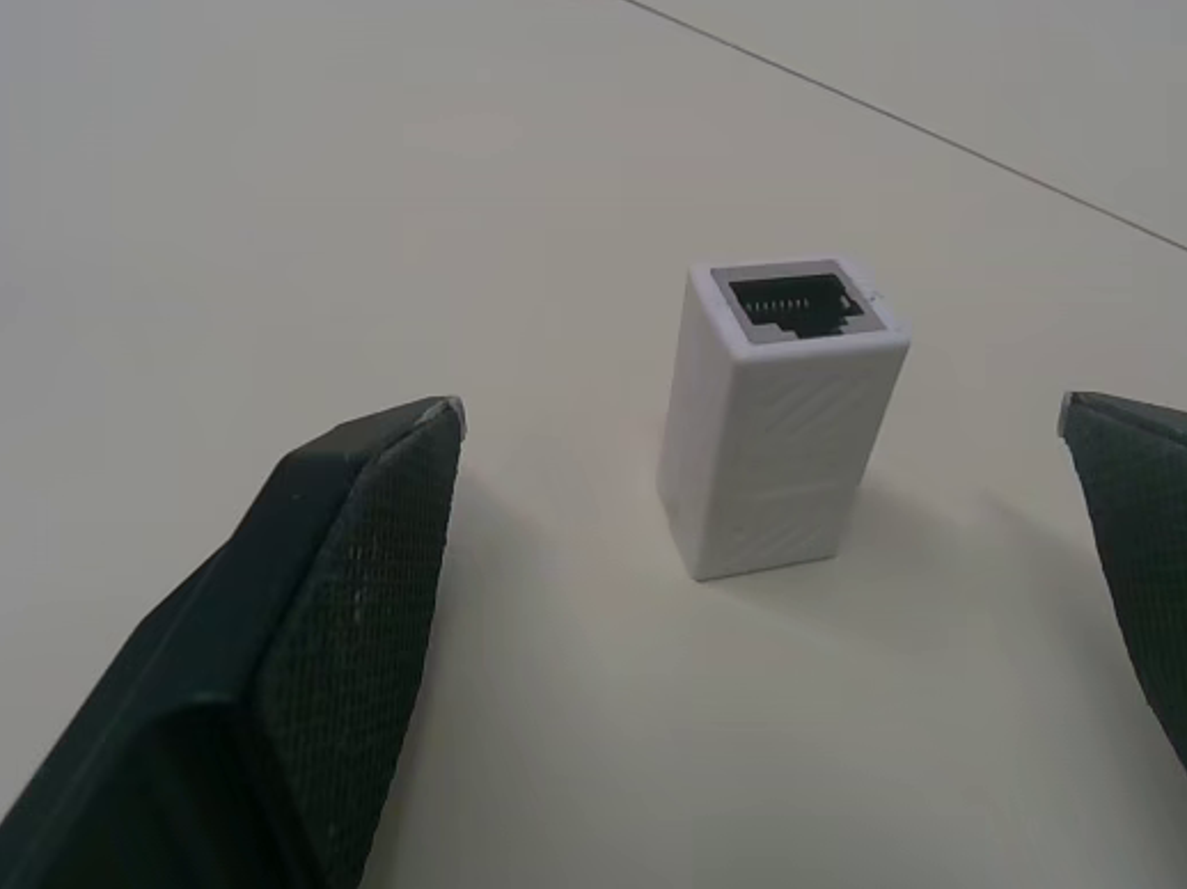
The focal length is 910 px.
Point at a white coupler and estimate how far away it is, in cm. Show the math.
Position in the image: (782, 413)
Edges: (667, 404), (876, 436)
Apparent span = sqrt((876 - 667)^2 + (436 - 404)^2) = 211 px
Actual span ≈ 2.4 cm
Distance from the camera = focal length * actual span / apparent span = 910 * 2.4 / 211 = 10.4 cm
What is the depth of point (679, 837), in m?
0.086
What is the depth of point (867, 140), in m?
0.220
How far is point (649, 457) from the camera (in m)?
0.124
